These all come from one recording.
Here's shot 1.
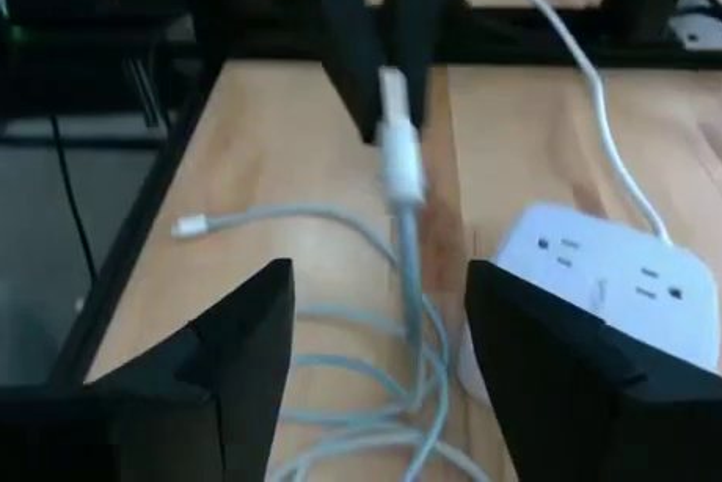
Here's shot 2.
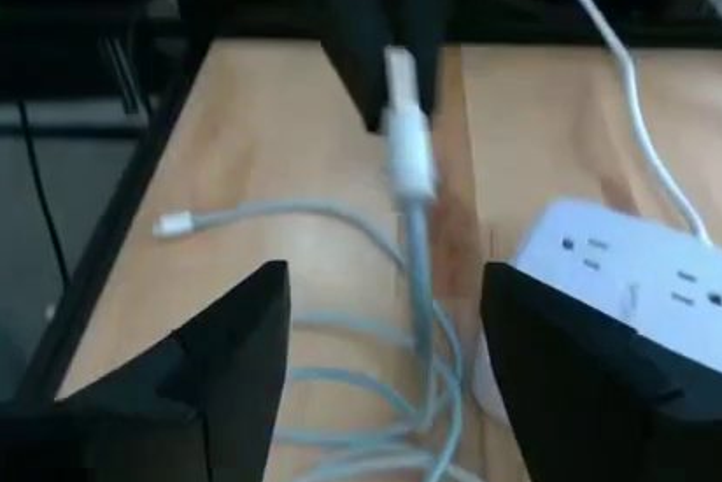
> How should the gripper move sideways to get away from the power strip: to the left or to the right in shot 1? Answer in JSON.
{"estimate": "left"}
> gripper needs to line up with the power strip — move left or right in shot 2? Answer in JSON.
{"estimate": "right"}
